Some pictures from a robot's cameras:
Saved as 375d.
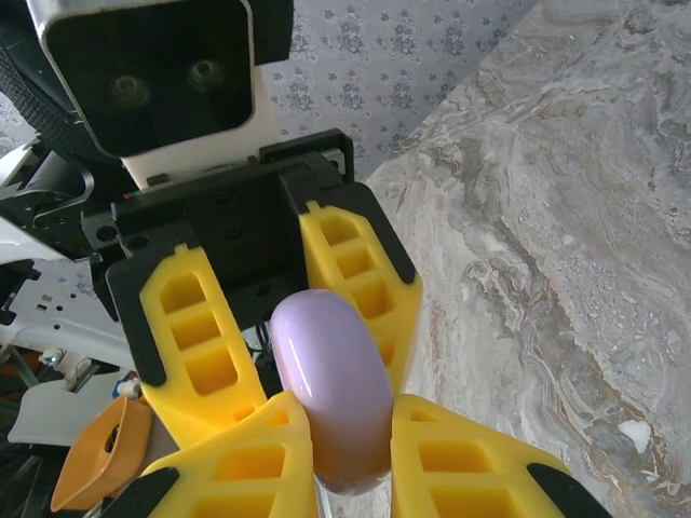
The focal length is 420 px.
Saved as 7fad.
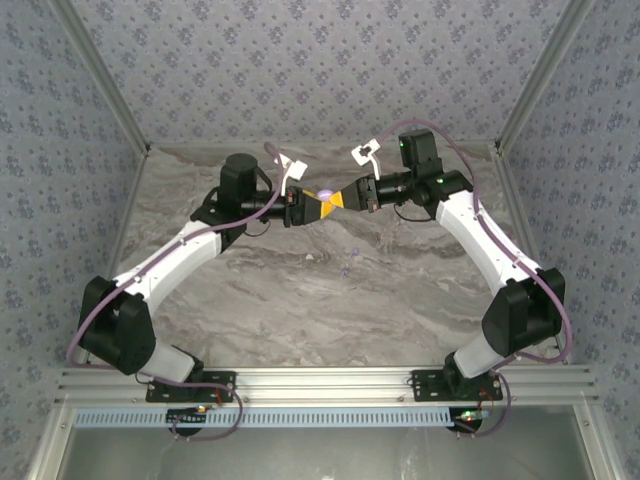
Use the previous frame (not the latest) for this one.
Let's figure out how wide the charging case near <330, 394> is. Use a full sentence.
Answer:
The charging case near <330, 394> is approximately 1.8 centimeters in width.
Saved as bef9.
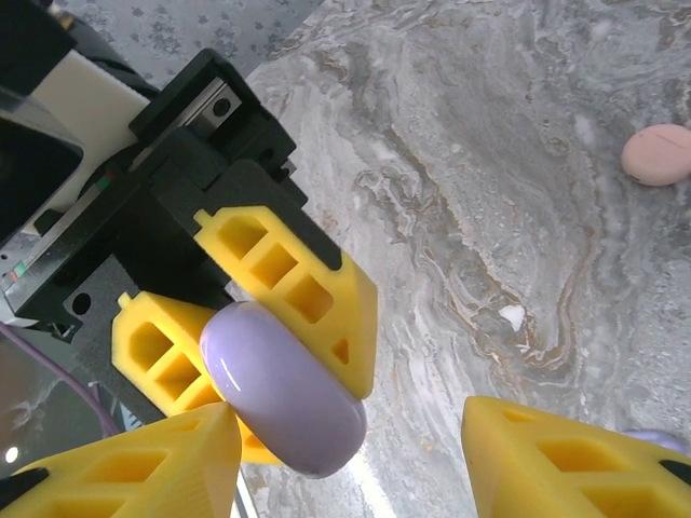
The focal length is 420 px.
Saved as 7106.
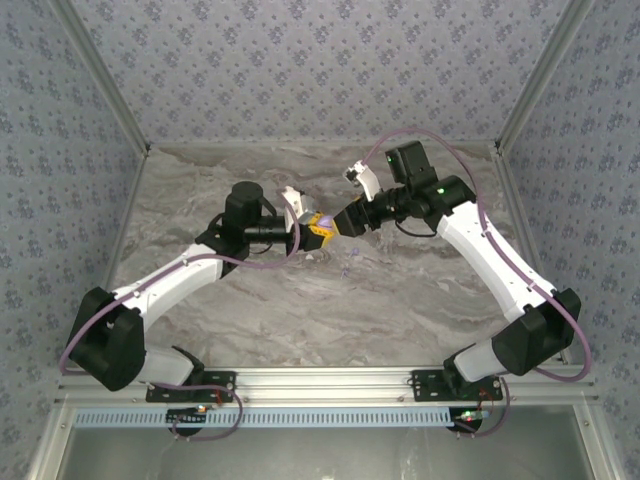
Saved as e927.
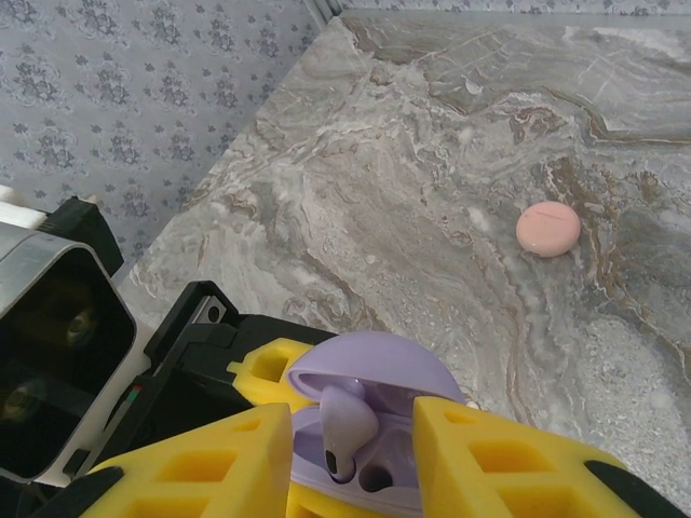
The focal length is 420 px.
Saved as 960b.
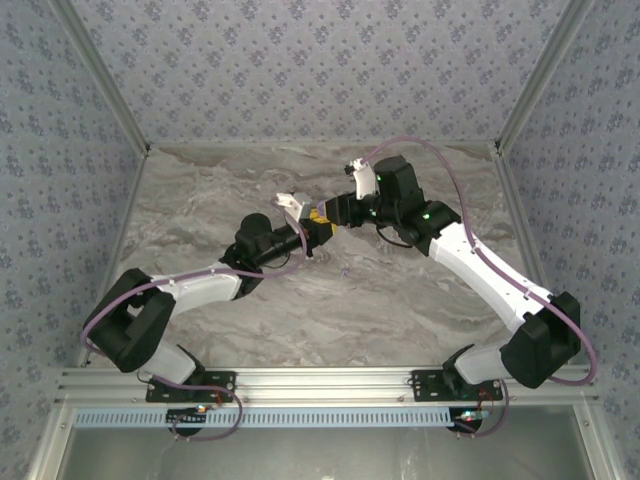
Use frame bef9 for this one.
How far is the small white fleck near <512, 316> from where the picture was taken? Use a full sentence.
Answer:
The small white fleck near <512, 316> sits 34.4 centimeters from the camera.
